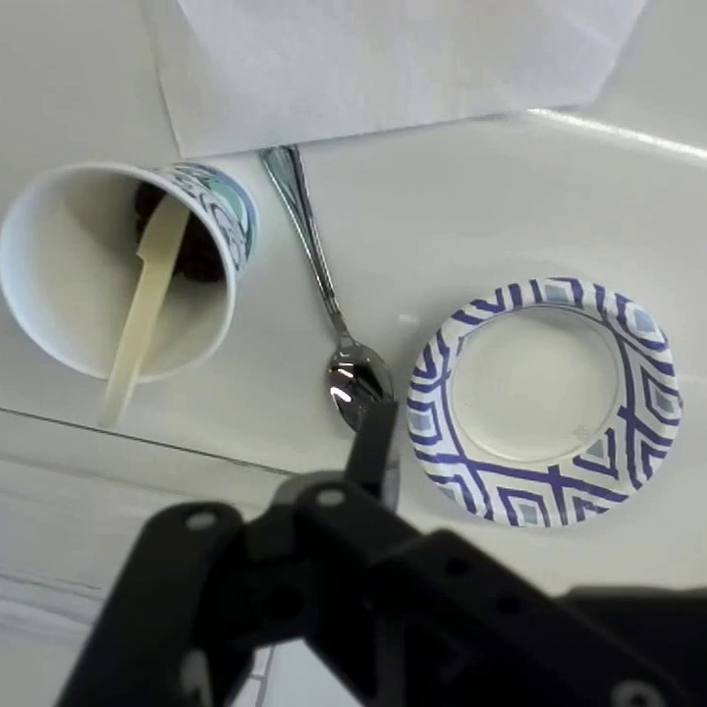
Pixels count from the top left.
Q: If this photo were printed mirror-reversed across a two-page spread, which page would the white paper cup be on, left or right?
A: Right.
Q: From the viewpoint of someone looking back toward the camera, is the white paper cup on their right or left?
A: Right.
